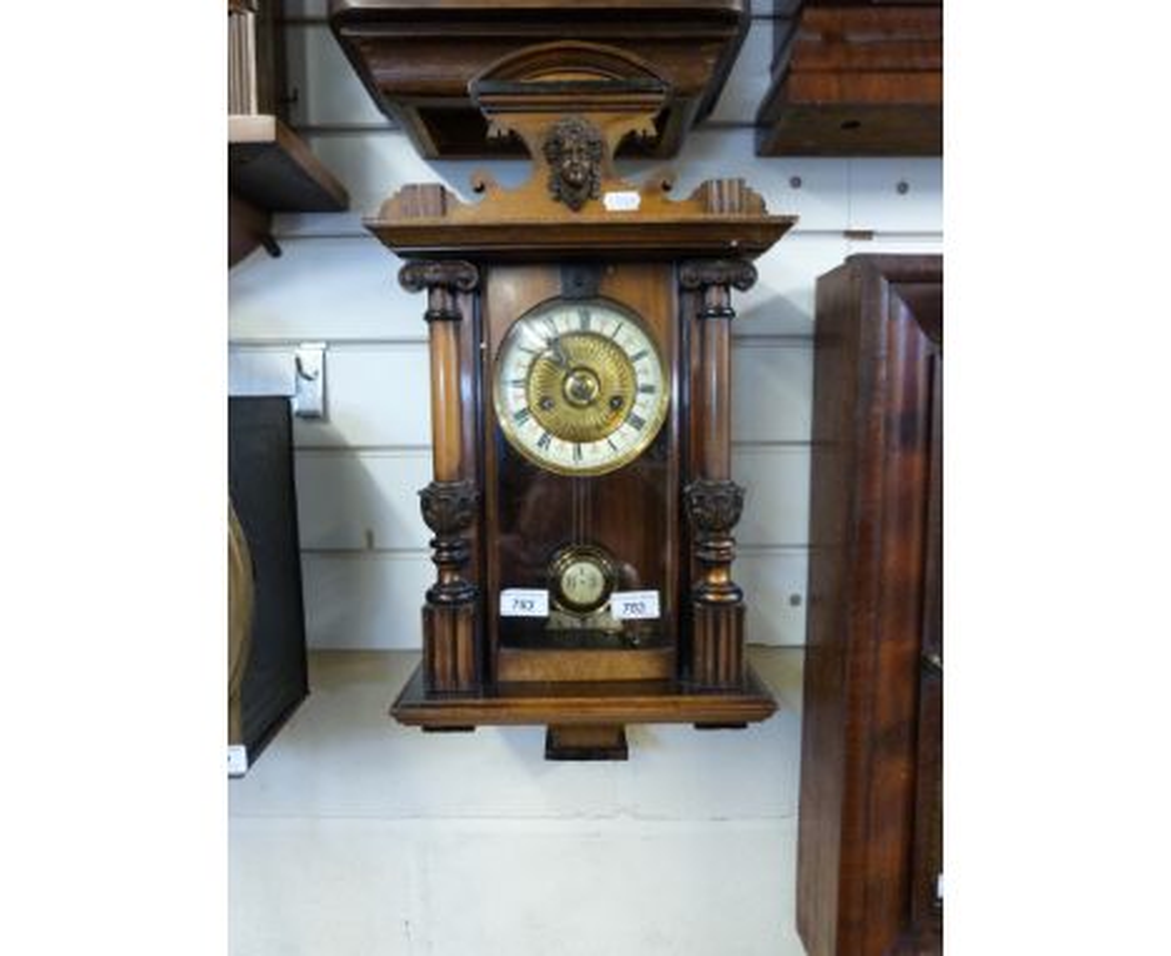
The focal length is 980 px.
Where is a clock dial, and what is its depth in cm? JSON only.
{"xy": [579, 389], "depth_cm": 80.6}
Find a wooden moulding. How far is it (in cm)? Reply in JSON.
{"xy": [606, 193], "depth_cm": 76.1}
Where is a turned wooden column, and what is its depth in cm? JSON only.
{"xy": [449, 481], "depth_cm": 79.1}
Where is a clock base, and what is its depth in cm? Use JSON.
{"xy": [586, 706], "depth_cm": 78.0}
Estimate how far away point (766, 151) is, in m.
0.920
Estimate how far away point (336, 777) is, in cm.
97.8
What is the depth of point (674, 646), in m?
0.809
